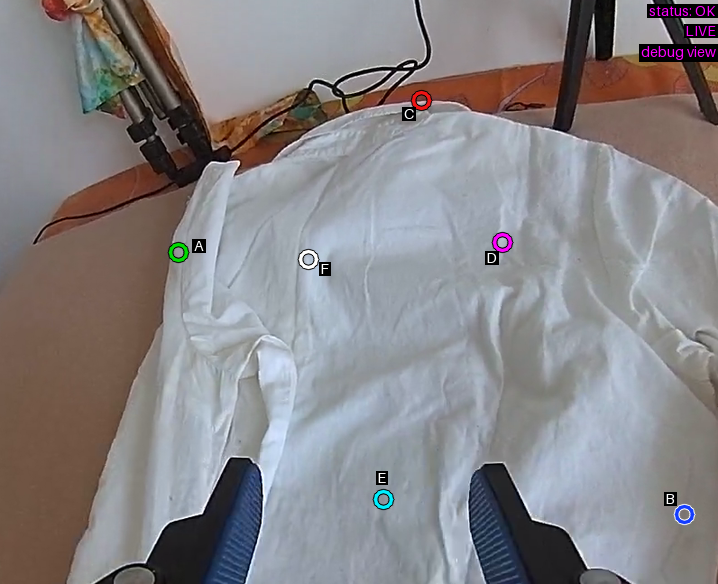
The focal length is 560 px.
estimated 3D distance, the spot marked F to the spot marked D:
122 mm
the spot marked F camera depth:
354 mm
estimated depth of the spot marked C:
493 mm
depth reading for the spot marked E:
249 mm
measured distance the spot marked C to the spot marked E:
370 mm
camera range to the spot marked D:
329 mm
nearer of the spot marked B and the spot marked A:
The spot marked B
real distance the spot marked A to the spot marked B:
355 mm
